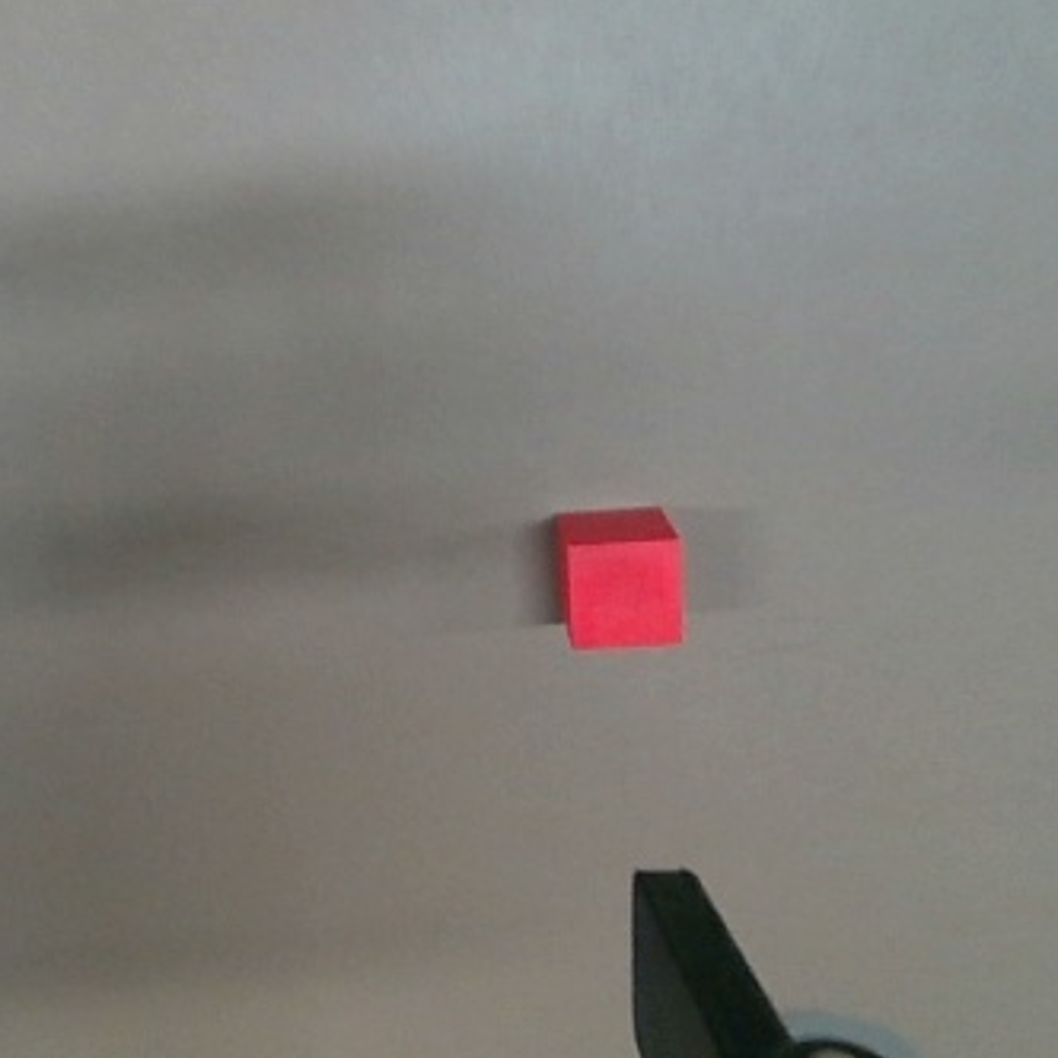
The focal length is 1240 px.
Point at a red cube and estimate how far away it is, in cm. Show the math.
Location: (616, 556)
Edge pixels: (618, 512), (625, 646)
Apparent size = √((625 − 618)² + (646 − 512)²) = 134 px
Real size ≈ 4.3 cm
Depth = focal length × real size ÷ apparent size = 1240 × 4.3 ÷ 134 = 39.8 cm
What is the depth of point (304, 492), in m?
0.416
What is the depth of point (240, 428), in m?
0.412
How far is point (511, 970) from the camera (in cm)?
45.8
